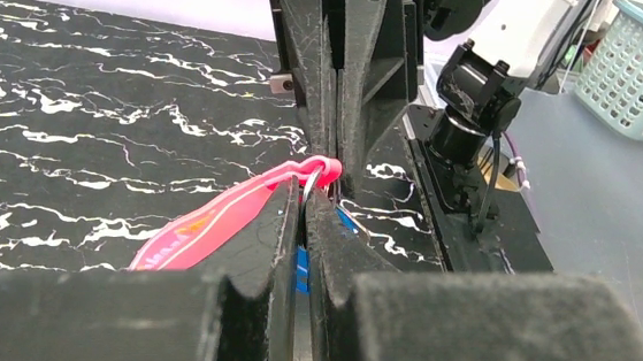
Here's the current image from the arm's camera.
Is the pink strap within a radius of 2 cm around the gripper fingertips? no
